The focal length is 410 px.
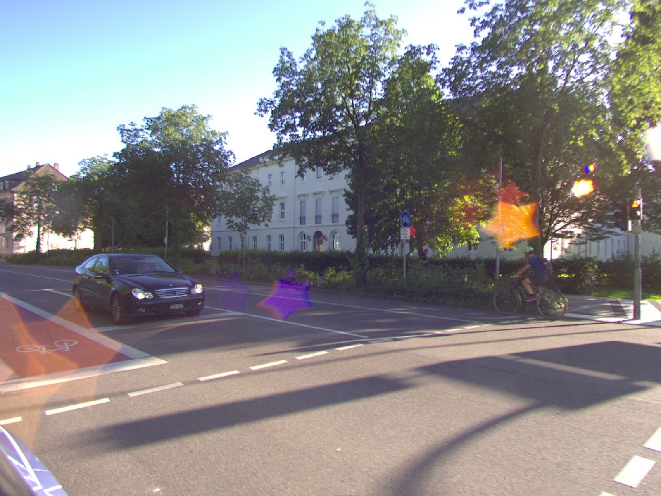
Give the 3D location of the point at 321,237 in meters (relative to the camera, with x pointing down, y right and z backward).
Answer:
(-1.21, -1.04, -50.33)

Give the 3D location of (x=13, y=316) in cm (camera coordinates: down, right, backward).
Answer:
(152, -726, -976)

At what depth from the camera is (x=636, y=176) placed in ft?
59.5

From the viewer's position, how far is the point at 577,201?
17.0 metres

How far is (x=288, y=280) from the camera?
1960 cm

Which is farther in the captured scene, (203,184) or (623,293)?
(203,184)

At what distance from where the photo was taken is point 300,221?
50374 mm

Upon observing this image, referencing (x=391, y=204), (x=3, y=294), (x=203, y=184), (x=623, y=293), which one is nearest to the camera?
(x=3, y=294)

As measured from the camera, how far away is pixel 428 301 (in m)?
13.7

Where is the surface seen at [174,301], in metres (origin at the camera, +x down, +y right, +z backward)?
(1.06, -3.16, -8.52)

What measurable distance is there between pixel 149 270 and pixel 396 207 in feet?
40.9

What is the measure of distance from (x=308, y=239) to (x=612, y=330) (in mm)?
41943

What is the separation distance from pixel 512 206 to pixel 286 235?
33.5m

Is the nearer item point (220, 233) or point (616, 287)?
point (616, 287)

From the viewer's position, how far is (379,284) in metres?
16.3

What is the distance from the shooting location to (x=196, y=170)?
29491 millimetres

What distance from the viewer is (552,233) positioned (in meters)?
21.1

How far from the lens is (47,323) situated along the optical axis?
8.63m

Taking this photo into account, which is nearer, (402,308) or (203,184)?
(402,308)

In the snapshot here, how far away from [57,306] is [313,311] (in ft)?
22.8

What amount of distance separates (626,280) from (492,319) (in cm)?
1343

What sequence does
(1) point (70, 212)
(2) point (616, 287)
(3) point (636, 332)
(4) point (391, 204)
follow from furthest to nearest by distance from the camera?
1. (1) point (70, 212)
2. (4) point (391, 204)
3. (2) point (616, 287)
4. (3) point (636, 332)

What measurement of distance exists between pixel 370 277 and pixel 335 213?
29.9m
